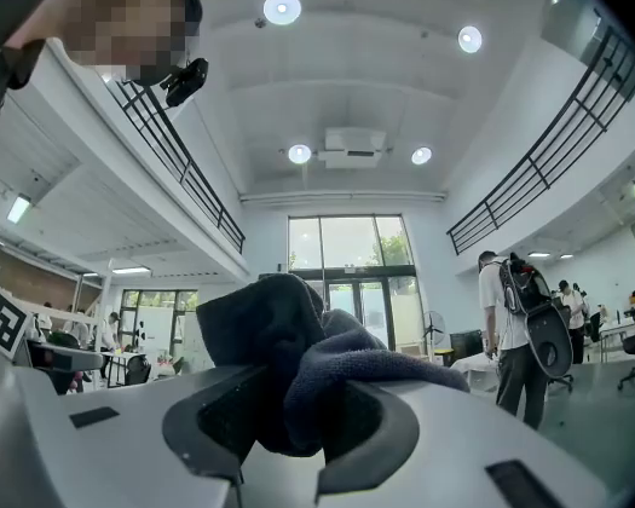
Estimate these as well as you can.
Please tell me the depth of the surface at (310, 229) as seen from the camera.
Answer: approx. 16.6 feet
Estimate the real-world distance between the surface at (270, 224) and the surface at (240, 178).
Answer: approx. 4.7 feet
From this vantage point, how far off is the surface at (442, 246)?
Answer: approx. 15.6 feet
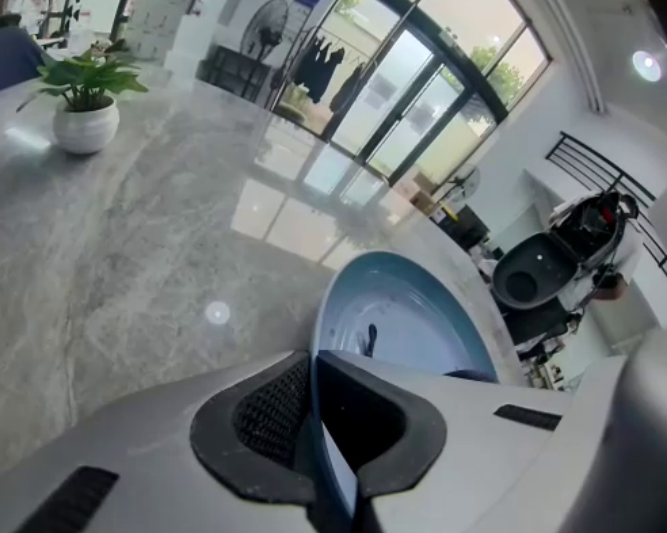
Please tell me the depth of the surface at (461, 147) as seen from the camera.
Answer: approx. 10.6 feet
Estimate the real-world distance between the surface at (227, 246) and the surface at (273, 69).
Answer: approx. 9.9 feet
From this vantage point, how far off is the surface at (274, 76)?
Answer: approx. 5.9 feet
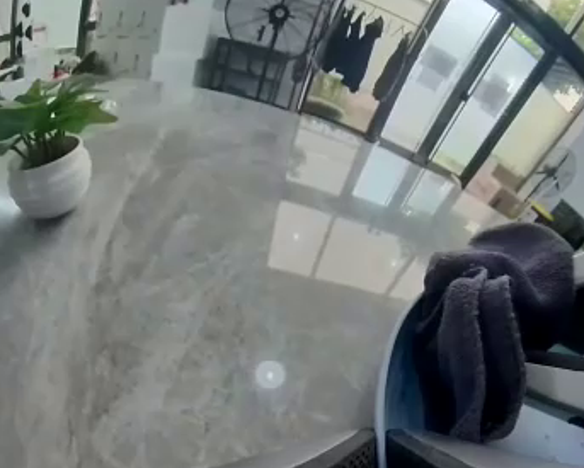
Please tell me the depth of the surface at (269, 428) as seen from the camera.
Answer: approx. 0.3 feet
Estimate the real-world distance between the surface at (436, 140) and the surface at (348, 220).
Answer: approx. 11.9 feet
From this vantage point, how far off is the surface at (348, 220)?
Answer: approx. 0.8 feet
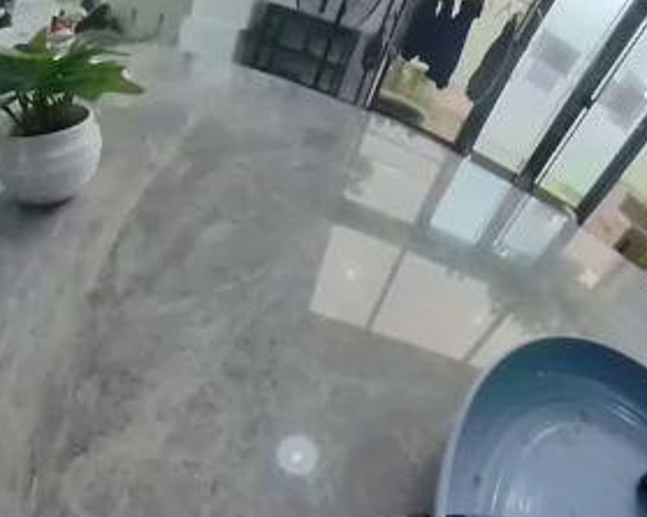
Please tell me the depth of the surface at (221, 216) as seen from the camera.
Answer: approx. 0.7 feet
Estimate the real-world distance between the surface at (522, 290) and the surface at (411, 360).
Answer: approx. 0.5 feet
From this vantage point, how far off is the surface at (381, 31)?
Answer: approx. 8.1 feet
